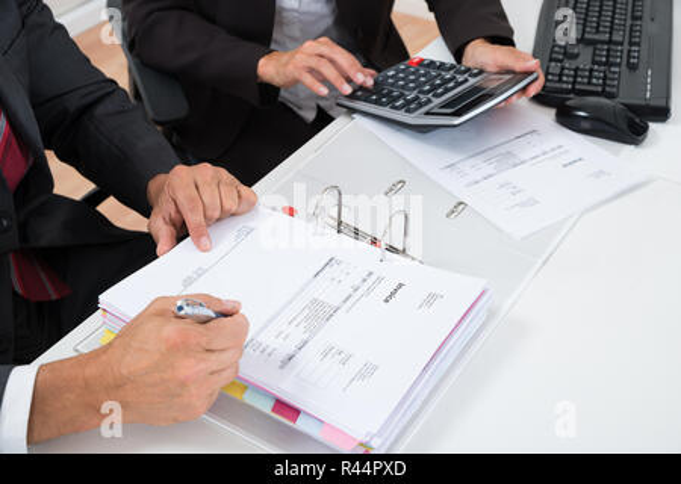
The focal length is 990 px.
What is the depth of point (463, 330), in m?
0.819
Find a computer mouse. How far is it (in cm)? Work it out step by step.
Location: (603, 120)
Opposite edges: (557, 109), (646, 132)
Span in the image = sqrt((646 - 557)^2 + (132 - 109)^2) = 92 px
Physical span ≈ 9.5 cm
Depth = focal length * physical span / span in the image = 990 * 9.5 / 92 = 102.2 cm
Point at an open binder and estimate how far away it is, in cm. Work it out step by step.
Location: (439, 248)
Opposite edges: (239, 434), (448, 194)
Span in the image = sqrt((448 - 239)^2 + (434 - 194)^2) = 318 px
Physical span ≈ 29.8 cm
Depth = focal length * physical span / span in the image = 990 * 29.8 / 318 = 92.8 cm
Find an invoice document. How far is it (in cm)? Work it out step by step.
Location: (321, 313)
Opposite edges: (143, 268), (460, 344)
Span in the image = sqrt((460 - 143)^2 + (344 - 268)^2) = 326 px
Physical span ≈ 27.1 cm
Depth = focal length * physical span / span in the image = 990 * 27.1 / 326 = 82.3 cm
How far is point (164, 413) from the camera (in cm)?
76.4
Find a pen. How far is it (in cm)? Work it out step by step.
Location: (195, 310)
Opposite edges: (176, 306), (224, 316)
Span in the image = sqrt((224 - 176)^2 + (316 - 306)^2) = 49 px
Physical span ≈ 3.8 cm
Depth = focal length * physical span / span in the image = 990 * 3.8 / 49 = 76.8 cm
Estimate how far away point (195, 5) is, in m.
1.239
